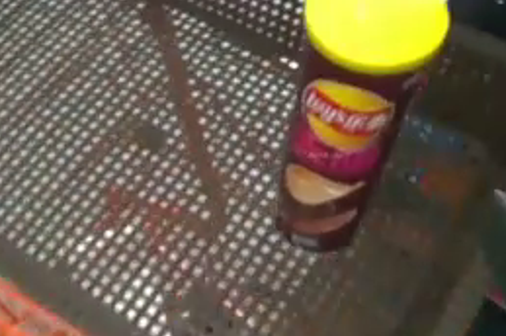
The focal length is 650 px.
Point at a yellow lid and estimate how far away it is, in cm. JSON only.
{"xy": [374, 10], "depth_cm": 33.2}
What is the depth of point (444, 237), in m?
0.50
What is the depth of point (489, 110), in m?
0.51
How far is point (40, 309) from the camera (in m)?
0.45
